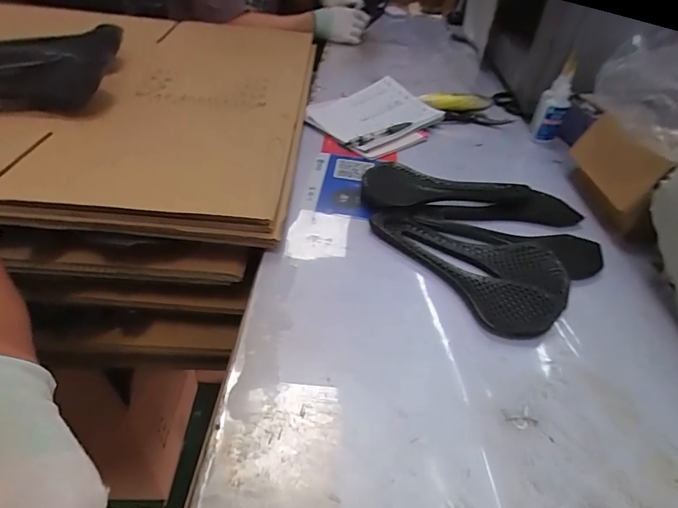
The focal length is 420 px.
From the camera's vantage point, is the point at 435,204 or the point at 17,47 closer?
the point at 435,204

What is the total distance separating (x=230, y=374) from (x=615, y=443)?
0.310m

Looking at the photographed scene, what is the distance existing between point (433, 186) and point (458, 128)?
0.239 m

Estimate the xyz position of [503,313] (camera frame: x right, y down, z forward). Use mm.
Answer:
(161, 58, 412)

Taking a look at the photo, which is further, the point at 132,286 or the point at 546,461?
the point at 132,286

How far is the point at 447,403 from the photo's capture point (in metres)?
0.342

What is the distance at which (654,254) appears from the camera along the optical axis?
20.30 inches

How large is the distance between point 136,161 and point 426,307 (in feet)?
1.774

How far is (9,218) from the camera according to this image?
17.19 inches

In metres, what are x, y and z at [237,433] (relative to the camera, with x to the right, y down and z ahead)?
(-0.074, 0.132, 0.309)

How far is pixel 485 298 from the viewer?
0.426 metres

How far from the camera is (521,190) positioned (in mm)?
552

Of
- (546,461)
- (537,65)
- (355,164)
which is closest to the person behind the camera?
(546,461)

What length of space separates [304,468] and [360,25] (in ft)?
3.304

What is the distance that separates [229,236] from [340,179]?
0.208m

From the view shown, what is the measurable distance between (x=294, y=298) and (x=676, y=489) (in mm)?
335

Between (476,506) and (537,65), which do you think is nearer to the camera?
(476,506)

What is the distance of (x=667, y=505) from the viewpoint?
11.67 inches

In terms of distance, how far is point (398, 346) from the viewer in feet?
1.262

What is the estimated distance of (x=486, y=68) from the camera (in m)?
0.917

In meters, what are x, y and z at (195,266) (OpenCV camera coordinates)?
(-0.162, 0.014, 0.474)

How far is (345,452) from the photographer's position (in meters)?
0.307

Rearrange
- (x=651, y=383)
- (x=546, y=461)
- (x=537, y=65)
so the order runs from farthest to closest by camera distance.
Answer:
(x=537, y=65) → (x=651, y=383) → (x=546, y=461)
